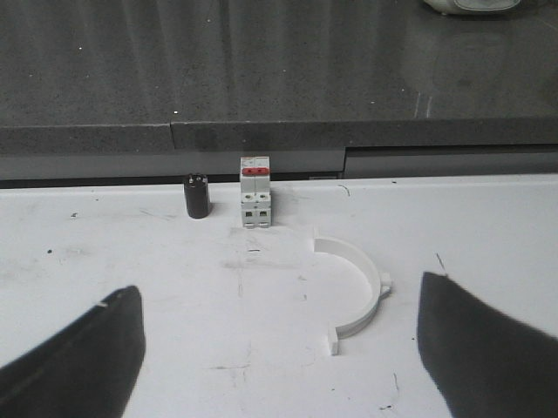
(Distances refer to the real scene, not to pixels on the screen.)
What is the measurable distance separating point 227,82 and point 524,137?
0.402 metres

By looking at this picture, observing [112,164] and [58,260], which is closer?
[58,260]

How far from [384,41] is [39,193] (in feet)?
1.953

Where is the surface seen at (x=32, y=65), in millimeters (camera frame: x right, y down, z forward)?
(-374, -205, 665)

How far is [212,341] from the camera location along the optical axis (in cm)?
40.1

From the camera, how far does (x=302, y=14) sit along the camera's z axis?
2.862 feet

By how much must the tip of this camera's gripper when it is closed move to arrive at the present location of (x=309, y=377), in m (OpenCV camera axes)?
(0.026, 0.123, 0.258)

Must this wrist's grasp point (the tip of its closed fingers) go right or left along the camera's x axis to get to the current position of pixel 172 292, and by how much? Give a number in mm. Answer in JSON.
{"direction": "left", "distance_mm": 111}

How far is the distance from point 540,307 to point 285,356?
26.1 centimetres

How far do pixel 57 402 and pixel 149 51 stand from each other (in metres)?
0.715

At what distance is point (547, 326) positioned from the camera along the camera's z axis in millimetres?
415

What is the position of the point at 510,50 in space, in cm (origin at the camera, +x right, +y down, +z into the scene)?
(38.7, -24.6, 71.6)

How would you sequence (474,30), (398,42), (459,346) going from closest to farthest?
1. (459,346)
2. (398,42)
3. (474,30)

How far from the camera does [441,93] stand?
590 mm

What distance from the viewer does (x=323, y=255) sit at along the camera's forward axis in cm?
48.8

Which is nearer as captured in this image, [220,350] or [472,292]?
[220,350]

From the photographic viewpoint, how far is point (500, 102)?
569mm

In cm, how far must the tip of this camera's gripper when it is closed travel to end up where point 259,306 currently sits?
32.7

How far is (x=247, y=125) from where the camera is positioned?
1.746ft

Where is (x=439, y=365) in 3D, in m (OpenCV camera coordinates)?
(0.040, 0.041, 0.107)

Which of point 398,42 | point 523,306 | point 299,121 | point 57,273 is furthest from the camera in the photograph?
point 398,42

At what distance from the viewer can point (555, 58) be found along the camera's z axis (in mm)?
686

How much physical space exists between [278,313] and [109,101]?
36.1 cm

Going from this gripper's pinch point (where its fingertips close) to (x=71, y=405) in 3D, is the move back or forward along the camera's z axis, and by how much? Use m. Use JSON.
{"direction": "back", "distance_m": 0.037}

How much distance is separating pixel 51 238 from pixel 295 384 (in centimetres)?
33.2

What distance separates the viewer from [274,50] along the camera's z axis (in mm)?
721

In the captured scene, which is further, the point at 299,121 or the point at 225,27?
the point at 225,27
